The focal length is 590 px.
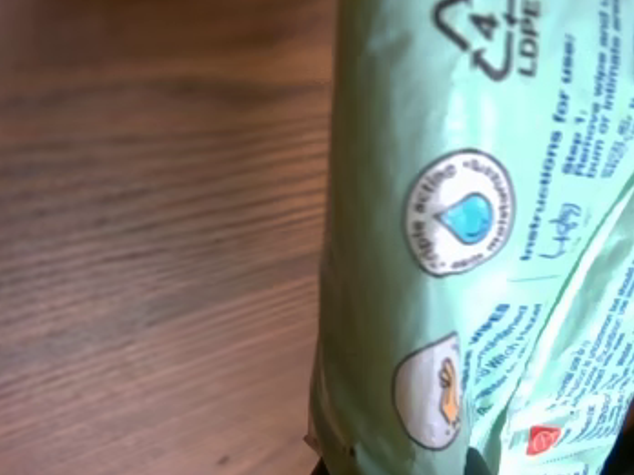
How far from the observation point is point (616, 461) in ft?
1.545

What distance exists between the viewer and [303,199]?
0.204 meters

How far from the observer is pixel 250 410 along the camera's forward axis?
0.237 meters

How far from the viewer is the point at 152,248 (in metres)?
0.185

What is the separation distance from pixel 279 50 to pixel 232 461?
164mm

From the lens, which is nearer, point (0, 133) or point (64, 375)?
point (0, 133)

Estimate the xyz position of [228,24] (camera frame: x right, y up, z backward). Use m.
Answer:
(-0.023, 0.057, -0.166)

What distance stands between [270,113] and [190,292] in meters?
0.063

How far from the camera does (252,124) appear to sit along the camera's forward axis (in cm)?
18.3

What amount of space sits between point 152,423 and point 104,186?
9.2 centimetres

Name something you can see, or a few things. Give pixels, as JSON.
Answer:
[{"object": "packet", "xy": [536, 213]}]

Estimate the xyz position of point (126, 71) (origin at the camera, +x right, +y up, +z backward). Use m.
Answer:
(-0.048, 0.042, -0.159)

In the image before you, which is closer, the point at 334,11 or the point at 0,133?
the point at 0,133

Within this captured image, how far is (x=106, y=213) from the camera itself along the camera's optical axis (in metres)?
0.173

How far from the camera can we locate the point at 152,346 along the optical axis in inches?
7.89

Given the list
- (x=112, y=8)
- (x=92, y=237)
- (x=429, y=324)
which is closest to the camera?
(x=429, y=324)

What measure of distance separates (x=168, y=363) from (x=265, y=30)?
11.3 centimetres

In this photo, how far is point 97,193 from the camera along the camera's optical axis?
0.557ft
